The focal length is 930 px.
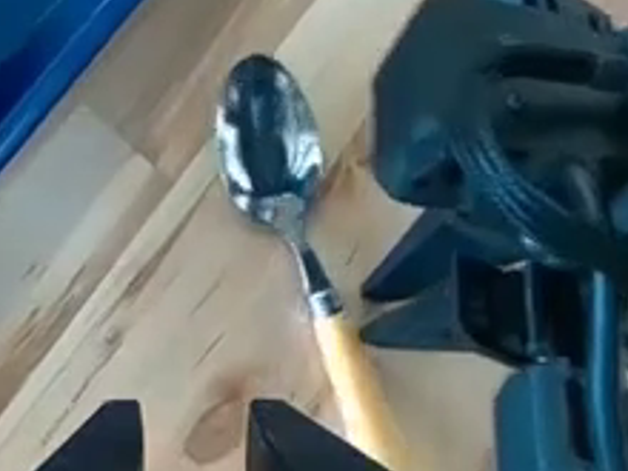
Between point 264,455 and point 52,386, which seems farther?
point 52,386

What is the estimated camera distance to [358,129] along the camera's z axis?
37.6 centimetres

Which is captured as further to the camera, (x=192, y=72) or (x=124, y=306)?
(x=192, y=72)

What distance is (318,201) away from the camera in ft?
1.188

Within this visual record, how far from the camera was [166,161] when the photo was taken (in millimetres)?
332

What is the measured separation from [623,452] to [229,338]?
0.463ft

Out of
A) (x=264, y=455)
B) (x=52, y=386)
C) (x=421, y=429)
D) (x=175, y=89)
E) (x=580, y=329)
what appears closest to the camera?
(x=264, y=455)

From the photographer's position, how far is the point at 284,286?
1.143 ft

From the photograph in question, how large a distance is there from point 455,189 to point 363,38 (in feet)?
0.527

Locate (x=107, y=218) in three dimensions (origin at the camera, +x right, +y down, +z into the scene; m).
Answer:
(-0.072, -0.006, 0.317)

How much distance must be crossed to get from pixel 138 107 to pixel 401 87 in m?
0.119

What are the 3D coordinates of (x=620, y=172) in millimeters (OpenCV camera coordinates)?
(73, -15, 246)

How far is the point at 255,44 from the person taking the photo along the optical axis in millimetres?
359

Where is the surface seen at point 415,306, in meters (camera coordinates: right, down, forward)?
(0.032, 0.024, 0.320)

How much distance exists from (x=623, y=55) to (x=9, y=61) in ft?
0.613

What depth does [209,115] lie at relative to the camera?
34.4 cm

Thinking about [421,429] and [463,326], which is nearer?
[463,326]

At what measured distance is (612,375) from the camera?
0.812 feet

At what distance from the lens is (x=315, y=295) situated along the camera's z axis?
1.147 ft

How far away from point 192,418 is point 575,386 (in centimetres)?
13.2

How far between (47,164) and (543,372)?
171 mm

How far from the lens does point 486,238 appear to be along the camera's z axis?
29.7cm

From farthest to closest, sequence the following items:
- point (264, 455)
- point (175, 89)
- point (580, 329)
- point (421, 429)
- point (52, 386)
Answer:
1. point (421, 429)
2. point (175, 89)
3. point (52, 386)
4. point (580, 329)
5. point (264, 455)
